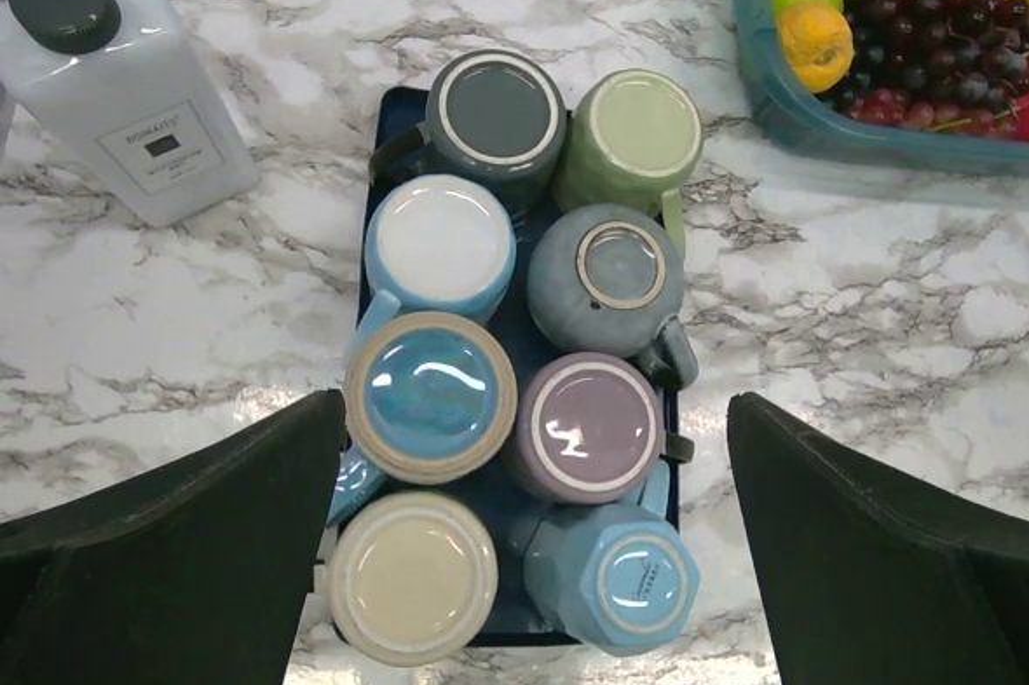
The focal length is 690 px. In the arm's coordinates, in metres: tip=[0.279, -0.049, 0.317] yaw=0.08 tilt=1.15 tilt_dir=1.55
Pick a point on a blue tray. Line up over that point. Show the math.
Blue tray: pixel (490, 492)
Where the gripper would land: (463, 463)
Offset right in the image ≈ 0.027 m
Offset up in the image ≈ -0.010 m
Image right, in the arm's axes = (cos(yaw), sin(yaw)) = (cos(0.08), sin(0.08)) = (0.997, 0.080)
Image up, in the arm's axes = (-sin(yaw), cos(yaw)) = (-0.080, 0.997)
Move = offset right · image right + offset up · image up = 0.027 · (0.997, 0.080) + (-0.010) · (-0.080, 0.997) = (0.028, -0.008) m
Target = tip + move = (0.279, -0.049) + (0.028, -0.008) = (0.307, -0.057) m
Distance to move = √(0.028² + (-0.008)²) = 0.029 m
Lined up already (within 0.02 m)? 0.029 ≥ 0.02, so no
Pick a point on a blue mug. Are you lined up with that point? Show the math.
Blue mug: pixel (440, 236)
Where the gripper would land: (463, 463)
Offset right in the image ≈ -0.015 m
Offset up in the image ≈ 0.124 m
Image right, in the arm's axes = (cos(yaw), sin(yaw)) = (cos(0.08), sin(0.08)) = (0.997, 0.080)
Image up, in the arm's axes = (-sin(yaw), cos(yaw)) = (-0.080, 0.997)
Move = offset right · image right + offset up · image up = -0.015 · (0.997, 0.080) + 0.124 · (-0.080, 0.997) = (-0.025, 0.122) m
Target = tip + move = (0.279, -0.049) + (-0.025, 0.122) = (0.254, 0.073) m
Distance to move = √((-0.025)² + 0.122²) = 0.125 m
Lined up (within 0.02 m)? 0.125 ≥ 0.02, so no
